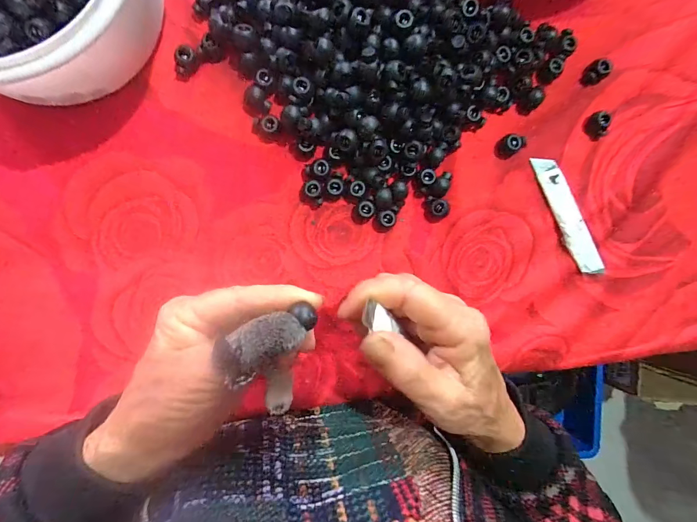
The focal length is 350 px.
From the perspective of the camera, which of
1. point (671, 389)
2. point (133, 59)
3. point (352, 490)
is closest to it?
point (352, 490)

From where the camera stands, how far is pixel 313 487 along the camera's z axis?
208mm

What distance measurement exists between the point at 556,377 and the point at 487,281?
486 millimetres

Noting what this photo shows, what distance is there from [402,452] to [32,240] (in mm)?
294

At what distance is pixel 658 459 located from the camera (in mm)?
935

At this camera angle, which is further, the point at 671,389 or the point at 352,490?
the point at 671,389

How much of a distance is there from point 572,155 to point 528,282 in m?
0.11

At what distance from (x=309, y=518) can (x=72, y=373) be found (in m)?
0.20

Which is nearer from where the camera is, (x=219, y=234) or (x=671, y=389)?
(x=219, y=234)

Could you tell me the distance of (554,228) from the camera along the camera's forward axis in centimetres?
28.1

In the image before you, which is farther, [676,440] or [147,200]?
[676,440]

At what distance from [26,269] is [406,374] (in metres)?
0.27

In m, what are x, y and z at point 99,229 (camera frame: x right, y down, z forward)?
(-0.180, -0.023, 0.254)

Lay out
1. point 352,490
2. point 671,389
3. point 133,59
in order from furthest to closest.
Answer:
point 671,389 → point 133,59 → point 352,490

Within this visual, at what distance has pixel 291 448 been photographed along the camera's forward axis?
0.766 feet

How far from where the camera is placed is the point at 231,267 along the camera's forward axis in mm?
263

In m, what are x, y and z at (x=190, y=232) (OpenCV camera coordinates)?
(-0.117, -0.021, 0.262)

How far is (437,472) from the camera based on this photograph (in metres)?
0.21

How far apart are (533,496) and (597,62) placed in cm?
31.6

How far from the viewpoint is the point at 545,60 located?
0.27 meters

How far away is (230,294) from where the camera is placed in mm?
191

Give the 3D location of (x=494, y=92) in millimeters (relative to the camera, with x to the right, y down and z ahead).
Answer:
(108, -124, 259)

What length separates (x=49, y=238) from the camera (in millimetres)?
251
